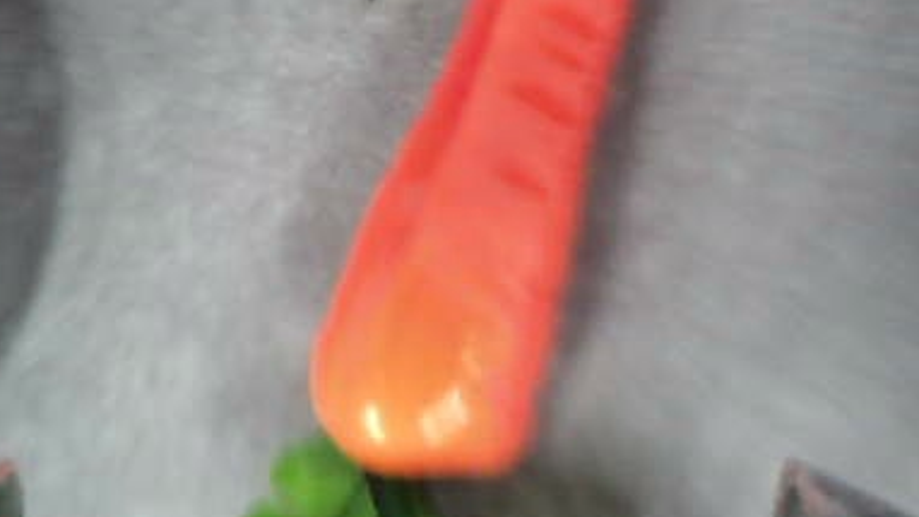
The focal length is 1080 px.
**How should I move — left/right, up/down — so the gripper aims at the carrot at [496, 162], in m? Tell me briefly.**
About 0.016 metres right and 0.023 metres up.

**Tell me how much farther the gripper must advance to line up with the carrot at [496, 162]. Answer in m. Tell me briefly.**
Around 0.069 metres forward.

